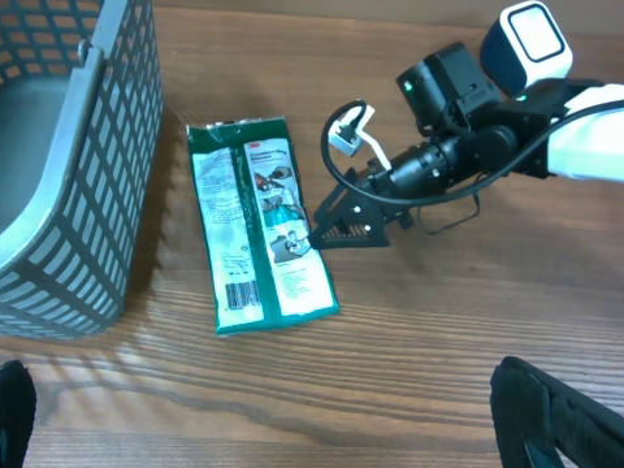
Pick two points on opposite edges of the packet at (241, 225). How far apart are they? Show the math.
Real size ≈ 12.3 cm
Endpoints: (205, 231), (306, 216)
Apparent size = √((306 - 205)² + (231 - 216)²) = 102 px
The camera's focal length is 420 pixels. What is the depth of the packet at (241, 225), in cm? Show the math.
Depth = focal length × real size / apparent size = 420 × 12.3 / 102 = 50.6 cm
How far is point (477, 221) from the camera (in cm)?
54.0
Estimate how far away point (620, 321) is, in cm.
48.6
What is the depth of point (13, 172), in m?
0.54
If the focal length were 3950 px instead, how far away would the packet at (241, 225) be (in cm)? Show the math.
Depth = focal length × real size / apparent size = 3950 × 12.3 / 102 = 476.3 cm
